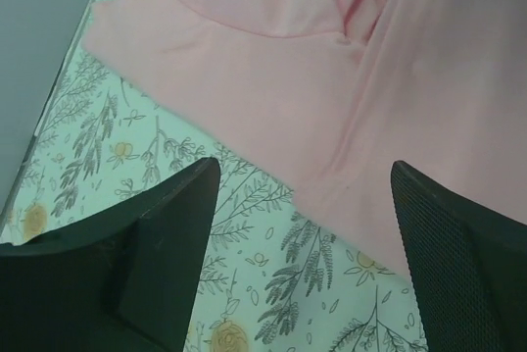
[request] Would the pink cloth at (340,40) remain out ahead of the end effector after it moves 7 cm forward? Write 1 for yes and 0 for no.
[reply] 1
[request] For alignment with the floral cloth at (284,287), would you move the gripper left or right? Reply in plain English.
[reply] To reach the floral cloth at (284,287), the hand has to go left.
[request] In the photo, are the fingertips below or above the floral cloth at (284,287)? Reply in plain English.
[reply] The fingertips appear above the floral cloth at (284,287) in the photo.
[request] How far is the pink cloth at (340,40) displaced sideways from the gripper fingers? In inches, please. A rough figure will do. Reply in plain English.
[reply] I need to move sideways to line up with the pink cloth at (340,40), and the move is 1 in to the right.
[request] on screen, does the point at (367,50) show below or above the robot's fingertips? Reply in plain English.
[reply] In the picture, the point at (367,50) is above the robot's fingertips.
